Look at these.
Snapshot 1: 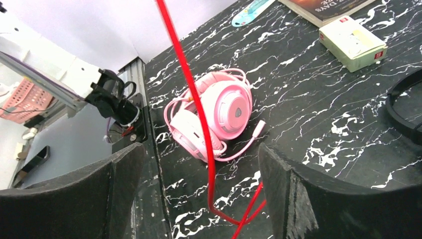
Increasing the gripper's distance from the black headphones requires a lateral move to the left.
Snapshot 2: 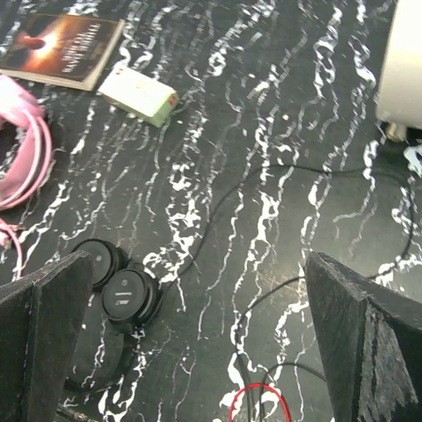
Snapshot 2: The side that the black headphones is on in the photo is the left.
